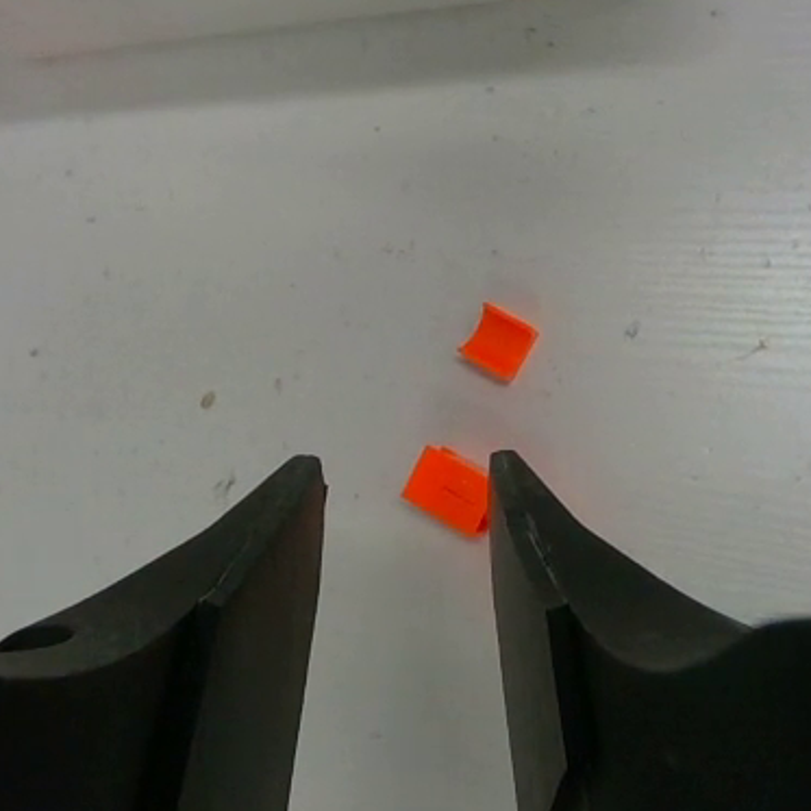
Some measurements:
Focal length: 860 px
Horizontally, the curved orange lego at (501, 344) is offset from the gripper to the right.
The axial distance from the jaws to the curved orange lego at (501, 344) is 7 centimeters.
